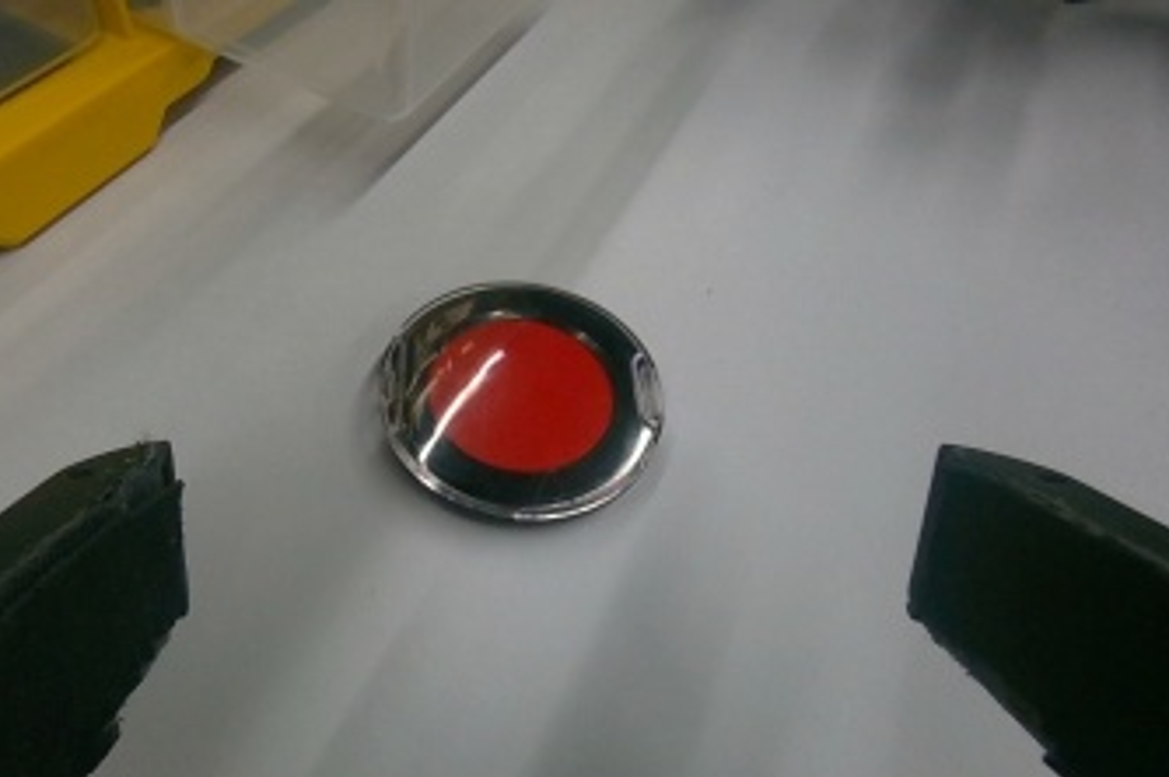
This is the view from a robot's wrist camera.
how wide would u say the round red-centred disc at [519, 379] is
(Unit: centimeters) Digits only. 4.0
